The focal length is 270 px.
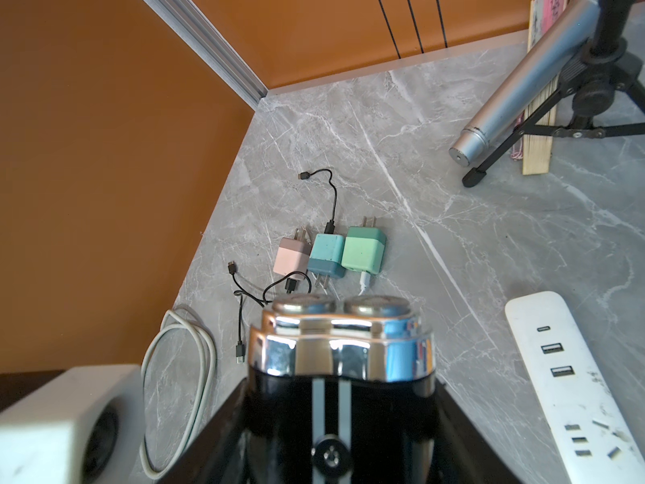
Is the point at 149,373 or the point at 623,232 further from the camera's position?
the point at 149,373

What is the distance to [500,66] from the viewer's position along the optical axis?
304 mm

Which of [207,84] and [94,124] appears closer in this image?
[94,124]

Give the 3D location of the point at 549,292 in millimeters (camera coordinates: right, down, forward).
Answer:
(173, 36, 196)

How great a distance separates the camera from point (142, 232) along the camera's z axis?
49.9cm

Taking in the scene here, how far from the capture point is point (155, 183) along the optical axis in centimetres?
50.5

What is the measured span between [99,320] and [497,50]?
2.264ft

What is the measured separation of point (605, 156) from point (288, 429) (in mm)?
320

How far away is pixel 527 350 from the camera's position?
19.2cm

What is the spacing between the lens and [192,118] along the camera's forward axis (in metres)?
0.54

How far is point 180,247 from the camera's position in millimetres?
547

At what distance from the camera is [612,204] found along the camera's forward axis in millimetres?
209

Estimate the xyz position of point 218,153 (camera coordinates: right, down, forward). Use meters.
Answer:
(-0.217, -0.173, 0.581)

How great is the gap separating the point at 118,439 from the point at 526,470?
256mm

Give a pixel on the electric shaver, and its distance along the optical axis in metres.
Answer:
(339, 344), 0.069 metres

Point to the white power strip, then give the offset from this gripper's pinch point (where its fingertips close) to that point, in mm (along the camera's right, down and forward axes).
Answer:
(563, 369), offset (162, 34, 84)

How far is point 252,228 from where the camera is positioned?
0.46 meters

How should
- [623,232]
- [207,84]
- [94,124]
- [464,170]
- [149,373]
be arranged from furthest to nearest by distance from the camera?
[207,84] → [149,373] → [94,124] → [464,170] → [623,232]

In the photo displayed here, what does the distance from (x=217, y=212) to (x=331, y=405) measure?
0.52m
